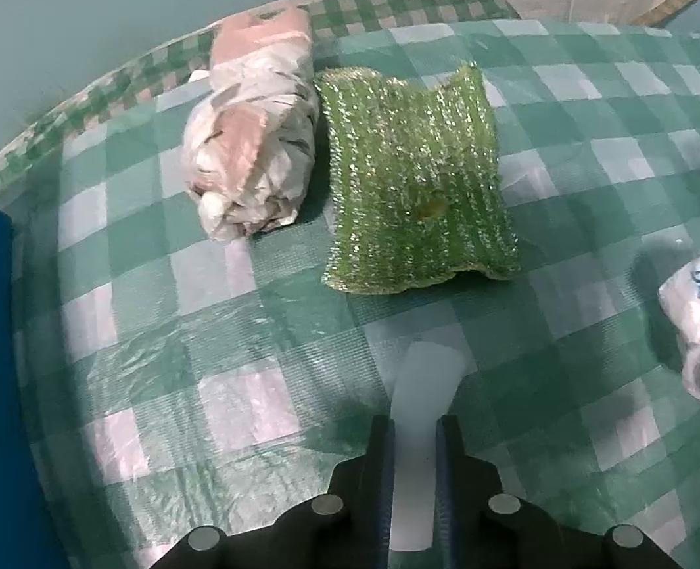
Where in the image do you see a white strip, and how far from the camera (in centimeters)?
(419,405), 13.4 centimeters

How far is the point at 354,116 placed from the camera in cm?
16.0

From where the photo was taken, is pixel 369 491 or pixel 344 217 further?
pixel 344 217

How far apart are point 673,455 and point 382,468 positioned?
14.4 centimetres

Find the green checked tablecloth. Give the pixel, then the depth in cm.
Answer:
(642,142), 17.5 cm

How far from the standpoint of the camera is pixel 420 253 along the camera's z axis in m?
0.149

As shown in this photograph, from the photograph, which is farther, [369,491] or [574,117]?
[574,117]

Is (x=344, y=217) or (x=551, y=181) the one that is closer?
(x=344, y=217)

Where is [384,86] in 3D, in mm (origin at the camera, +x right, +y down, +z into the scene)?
(13, -91, 169)

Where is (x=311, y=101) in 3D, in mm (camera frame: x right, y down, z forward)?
(-18, -74, 151)

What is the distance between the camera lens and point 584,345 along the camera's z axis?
0.476 ft

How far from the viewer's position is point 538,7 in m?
0.763

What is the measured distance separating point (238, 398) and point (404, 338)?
6.8 centimetres

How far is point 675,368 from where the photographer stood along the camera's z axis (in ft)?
0.452

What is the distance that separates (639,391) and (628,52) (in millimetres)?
234

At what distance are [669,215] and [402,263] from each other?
15.0cm

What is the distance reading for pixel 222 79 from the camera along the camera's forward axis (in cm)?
15.3

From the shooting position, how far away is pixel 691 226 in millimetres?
158

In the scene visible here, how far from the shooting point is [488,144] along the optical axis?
6.35 inches
